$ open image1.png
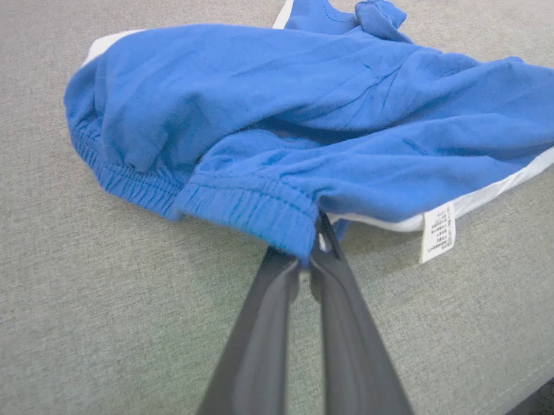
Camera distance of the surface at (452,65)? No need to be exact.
The surface at (452,65) appears at a camera distance of 7 inches.
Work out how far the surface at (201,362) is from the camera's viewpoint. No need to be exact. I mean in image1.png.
The depth of the surface at (201,362) is 6 inches.
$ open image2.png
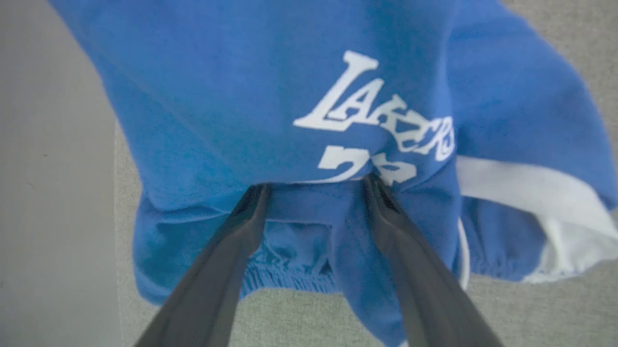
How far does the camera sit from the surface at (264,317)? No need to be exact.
Relative to the camera, the surface at (264,317) sits at a depth of 5 inches.
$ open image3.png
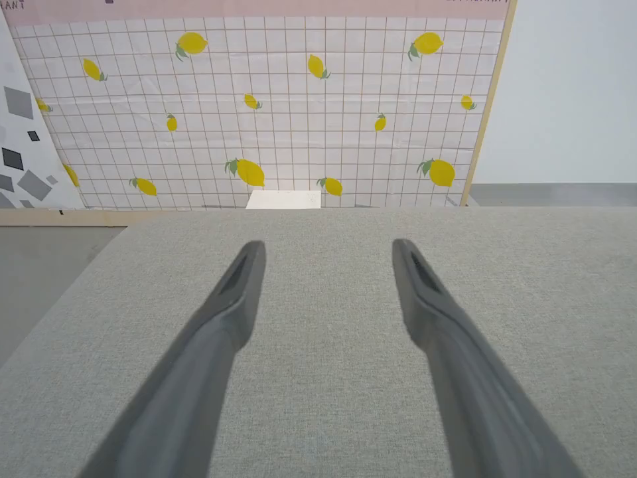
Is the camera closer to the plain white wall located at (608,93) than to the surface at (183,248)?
no
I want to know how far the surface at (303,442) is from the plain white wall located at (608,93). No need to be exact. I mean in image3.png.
The estimated distance from the plain white wall located at (608,93) to the surface at (303,442) is 55 inches.
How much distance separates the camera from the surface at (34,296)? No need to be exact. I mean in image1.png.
Looking through the camera, the surface at (34,296) is about 6 inches away.
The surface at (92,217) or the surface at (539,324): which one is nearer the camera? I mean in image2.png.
From the camera's viewpoint, the closer of the surface at (92,217) and the surface at (539,324) is the surface at (539,324).
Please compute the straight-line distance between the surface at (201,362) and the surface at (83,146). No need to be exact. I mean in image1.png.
From the surface at (201,362) to the surface at (83,146) it is 5 inches.
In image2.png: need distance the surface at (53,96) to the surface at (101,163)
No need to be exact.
In the real scene, the surface at (53,96) and the surface at (101,163) are separated by 8 inches, point to point.
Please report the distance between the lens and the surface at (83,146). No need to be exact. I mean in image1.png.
The camera is separated from the surface at (83,146) by 6 inches.
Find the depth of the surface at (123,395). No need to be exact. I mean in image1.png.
Looking through the camera, the surface at (123,395) is about 5 inches away.
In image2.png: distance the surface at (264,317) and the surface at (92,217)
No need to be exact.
The distance from the surface at (264,317) to the surface at (92,217) is 28 inches.
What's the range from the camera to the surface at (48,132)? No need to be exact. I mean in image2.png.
From the lens, the surface at (48,132) is about 23 inches away.
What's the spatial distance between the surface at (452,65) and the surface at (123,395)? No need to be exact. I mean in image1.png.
From the surface at (452,65) to the surface at (123,395) it is 11 inches.
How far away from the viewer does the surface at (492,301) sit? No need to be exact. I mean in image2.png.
As far as I can tell, the surface at (492,301) is 4 inches from the camera.
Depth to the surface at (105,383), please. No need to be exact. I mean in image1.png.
From the lens, the surface at (105,383) is about 5 inches away.
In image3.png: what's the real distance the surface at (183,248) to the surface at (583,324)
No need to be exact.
Between the surface at (183,248) and the surface at (583,324), the distance is 18 inches.
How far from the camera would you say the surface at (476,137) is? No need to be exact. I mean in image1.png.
The depth of the surface at (476,137) is 6 inches.
